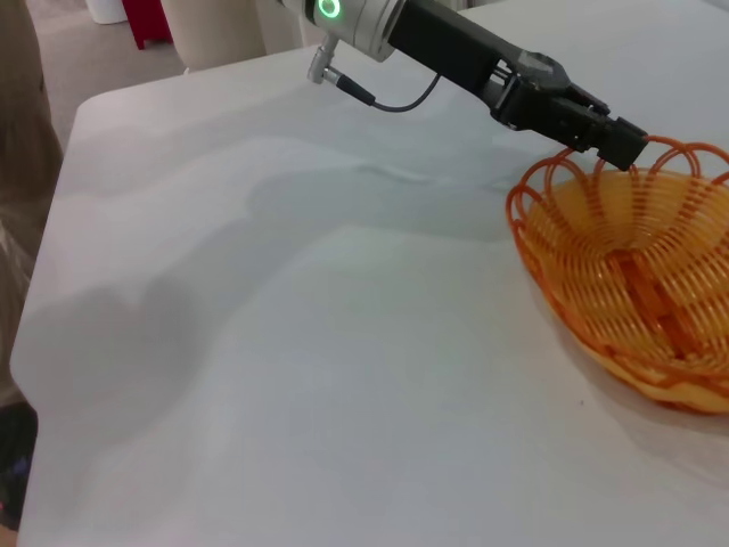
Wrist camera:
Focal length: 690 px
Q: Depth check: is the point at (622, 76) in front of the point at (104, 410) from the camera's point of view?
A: No.
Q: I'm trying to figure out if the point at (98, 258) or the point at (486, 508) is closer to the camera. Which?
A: The point at (486, 508) is in front.
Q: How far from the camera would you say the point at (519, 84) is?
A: The point at (519, 84) sits about 345 millimetres away.
